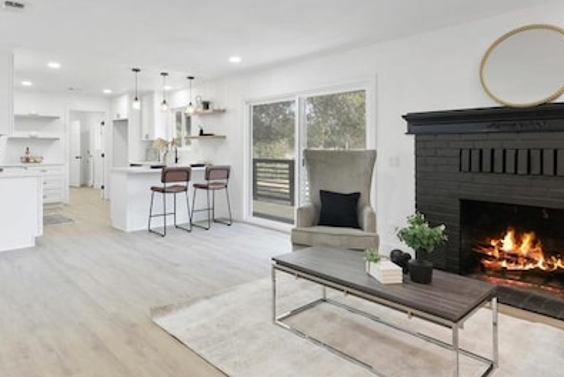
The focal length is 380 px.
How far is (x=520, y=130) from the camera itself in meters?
3.35

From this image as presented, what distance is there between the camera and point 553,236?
139 inches

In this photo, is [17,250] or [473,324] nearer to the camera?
[473,324]

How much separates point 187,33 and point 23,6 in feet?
4.79

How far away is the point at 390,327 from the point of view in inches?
107

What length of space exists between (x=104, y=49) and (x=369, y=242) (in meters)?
3.63

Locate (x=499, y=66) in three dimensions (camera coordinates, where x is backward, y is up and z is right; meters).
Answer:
(-3.43, 1.08, 1.86)

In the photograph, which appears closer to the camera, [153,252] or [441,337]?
[441,337]

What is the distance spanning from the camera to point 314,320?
2.80 meters

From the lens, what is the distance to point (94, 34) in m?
3.71

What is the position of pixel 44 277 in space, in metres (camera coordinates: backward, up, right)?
(-3.48, -0.82, -2.21)

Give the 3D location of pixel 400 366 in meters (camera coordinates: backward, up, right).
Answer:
(-2.28, -0.96, 0.63)

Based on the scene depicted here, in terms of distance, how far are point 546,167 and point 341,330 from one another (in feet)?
6.86

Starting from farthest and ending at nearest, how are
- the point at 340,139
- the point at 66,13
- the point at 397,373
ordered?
the point at 340,139 > the point at 66,13 > the point at 397,373

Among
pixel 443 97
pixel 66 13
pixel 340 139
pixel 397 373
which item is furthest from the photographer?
pixel 340 139

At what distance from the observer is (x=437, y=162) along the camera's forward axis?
12.6ft

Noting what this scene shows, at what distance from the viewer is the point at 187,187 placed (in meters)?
5.68

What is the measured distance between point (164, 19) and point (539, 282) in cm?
402

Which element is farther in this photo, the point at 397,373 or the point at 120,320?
the point at 120,320

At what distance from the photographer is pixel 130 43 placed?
159 inches

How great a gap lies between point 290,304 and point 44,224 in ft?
15.1

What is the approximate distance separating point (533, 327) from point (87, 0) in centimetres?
400

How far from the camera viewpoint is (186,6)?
3.01 m
